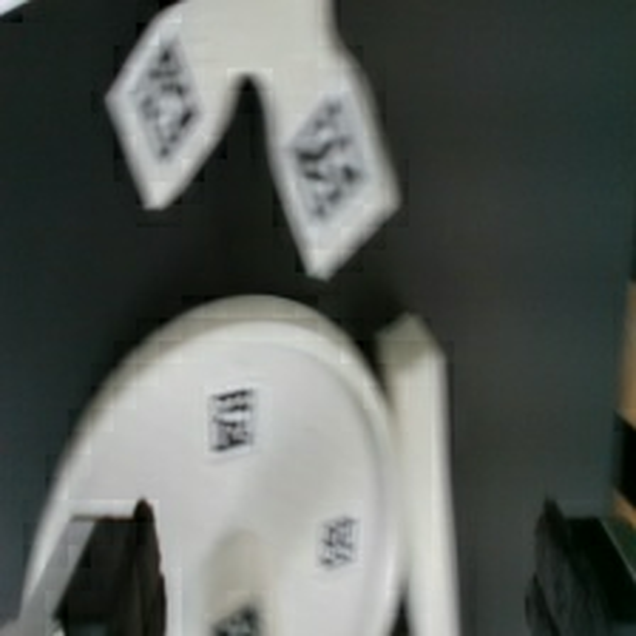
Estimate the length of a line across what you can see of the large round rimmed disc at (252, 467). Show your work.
Actual size ≈ 17.1 cm
Opposite edges: (63, 467), (393, 467)
Apparent size = 393 − 63 = 330 px
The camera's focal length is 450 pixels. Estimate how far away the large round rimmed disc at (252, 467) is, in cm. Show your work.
Distance = focal length × actual size / apparent size = 450 × 17.1 / 330 = 23.3 cm
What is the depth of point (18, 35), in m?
0.177
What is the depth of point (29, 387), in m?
0.208
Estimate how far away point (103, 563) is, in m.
0.072
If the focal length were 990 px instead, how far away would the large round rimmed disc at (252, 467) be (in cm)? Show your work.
Distance = focal length × actual size / apparent size = 990 × 17.1 / 330 = 51.3 cm
